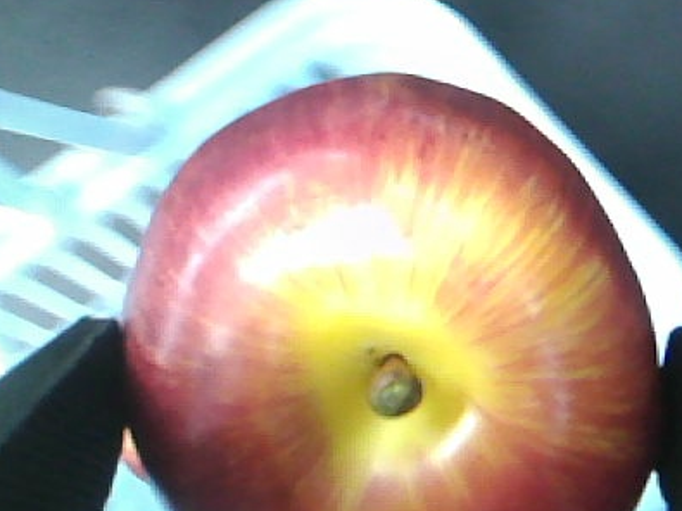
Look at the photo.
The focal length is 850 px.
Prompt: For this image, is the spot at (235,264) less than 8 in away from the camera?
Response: yes

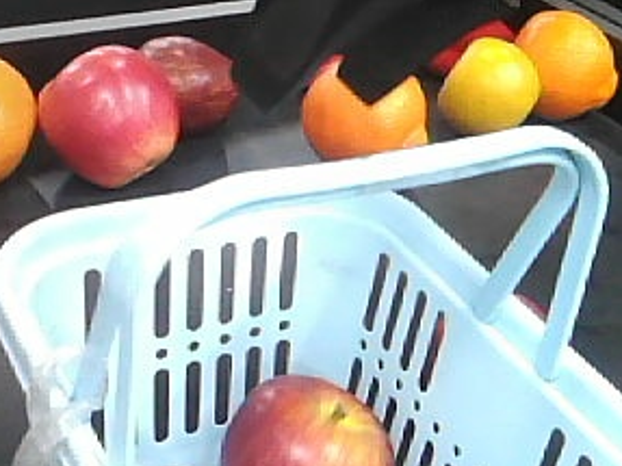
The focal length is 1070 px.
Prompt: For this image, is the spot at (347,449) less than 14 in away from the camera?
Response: no

